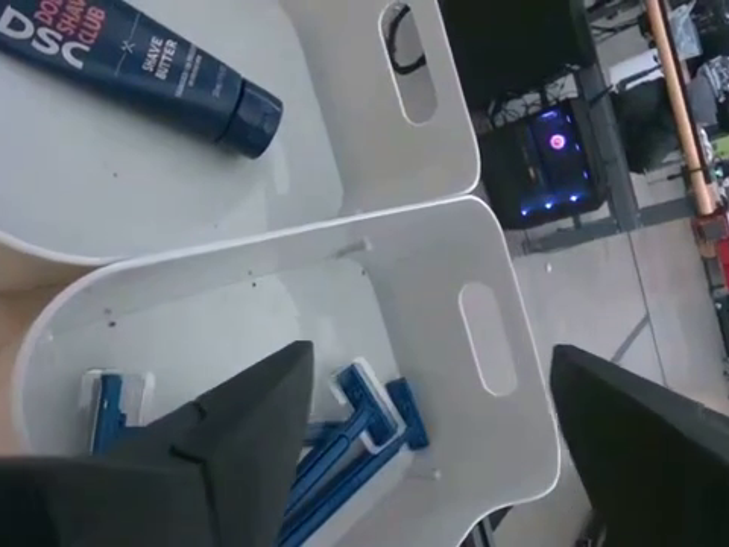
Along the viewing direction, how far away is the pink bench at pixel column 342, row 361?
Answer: Pink bench not visible
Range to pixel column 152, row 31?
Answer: 18.4 cm
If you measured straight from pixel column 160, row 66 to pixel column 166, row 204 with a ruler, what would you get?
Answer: 4.9 cm
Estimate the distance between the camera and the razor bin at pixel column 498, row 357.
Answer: 23.7 cm
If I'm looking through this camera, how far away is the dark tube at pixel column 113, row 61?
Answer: 17.2 cm
